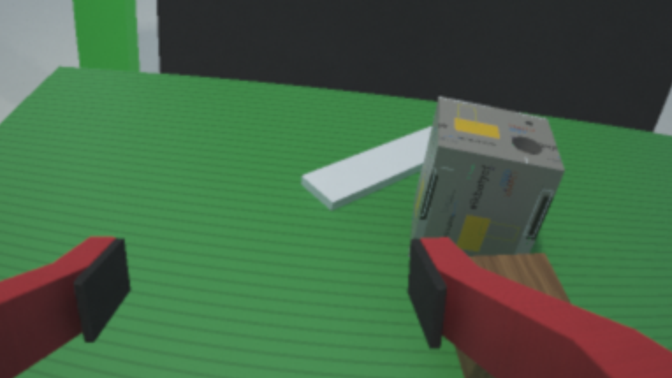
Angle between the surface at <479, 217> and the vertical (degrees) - 0°
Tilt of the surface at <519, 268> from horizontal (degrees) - 0°
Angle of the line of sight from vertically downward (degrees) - 53°
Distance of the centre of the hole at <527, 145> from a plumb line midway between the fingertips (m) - 0.189 m
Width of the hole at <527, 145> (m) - 0.018 m
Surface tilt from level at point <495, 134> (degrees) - 0°
